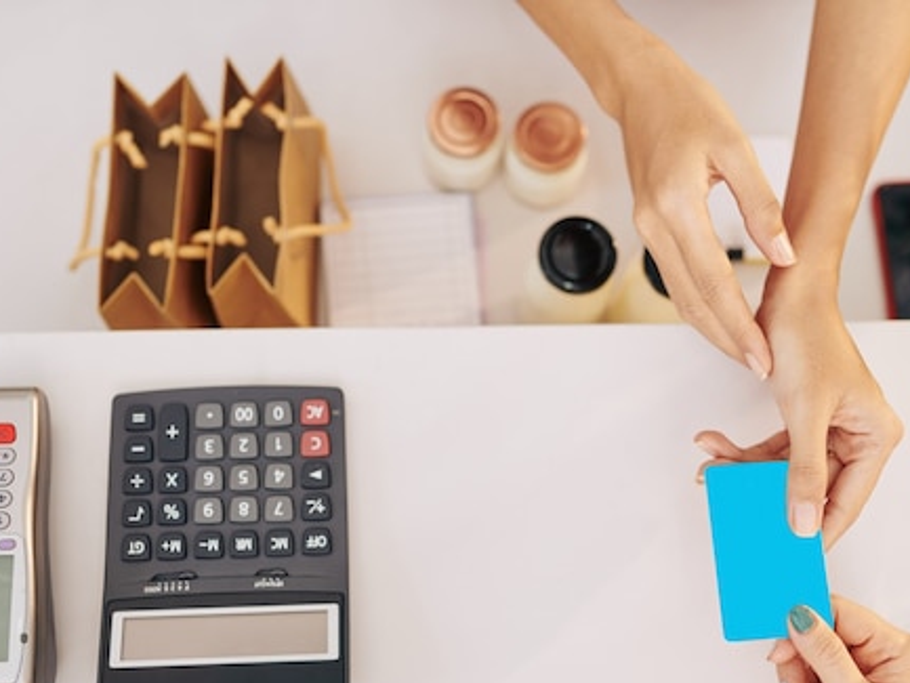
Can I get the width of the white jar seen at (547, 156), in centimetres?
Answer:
6 cm wide.
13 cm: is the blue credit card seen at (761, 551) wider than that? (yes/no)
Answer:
No
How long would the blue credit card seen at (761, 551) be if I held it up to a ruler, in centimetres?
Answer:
9 cm, roughly.
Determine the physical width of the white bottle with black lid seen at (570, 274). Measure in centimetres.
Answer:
Looks like 7 cm.
